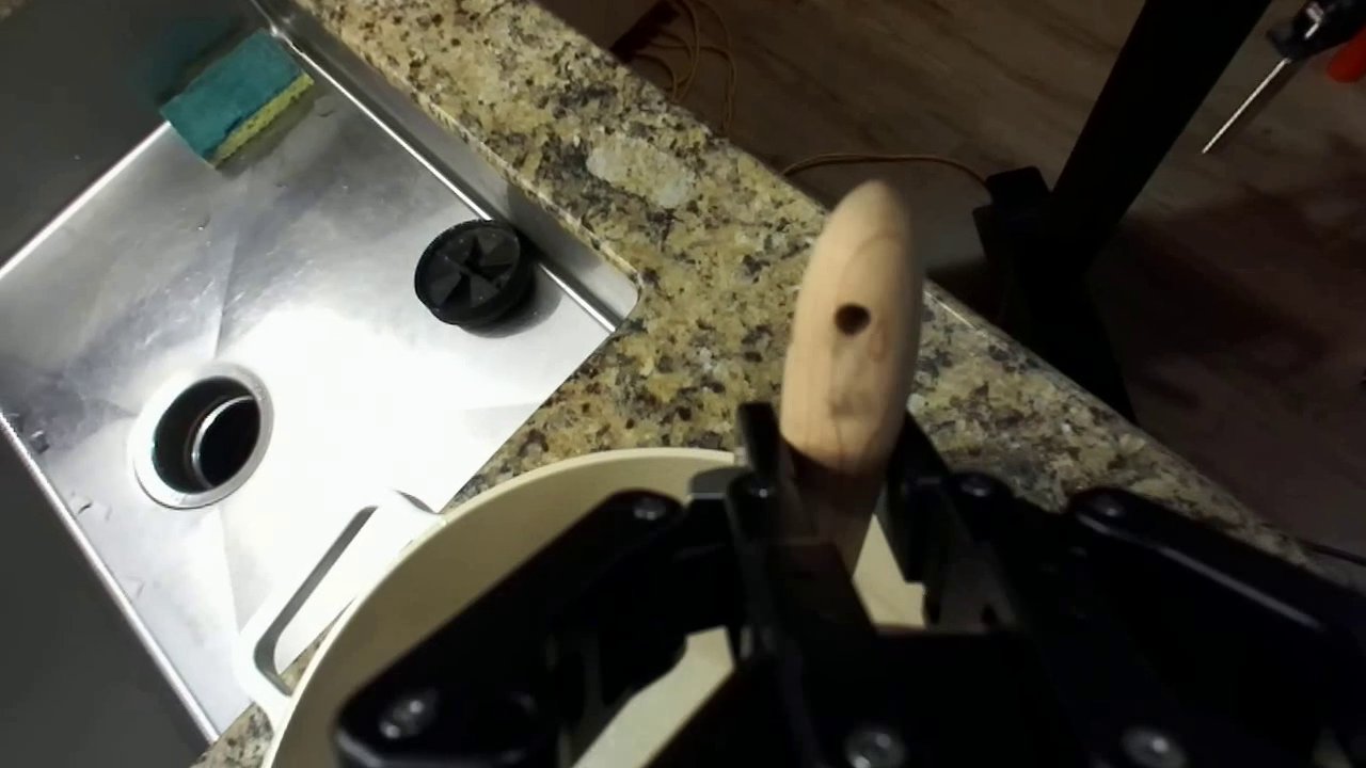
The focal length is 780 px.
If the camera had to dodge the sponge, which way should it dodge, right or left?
right
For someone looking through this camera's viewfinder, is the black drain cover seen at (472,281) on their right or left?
left
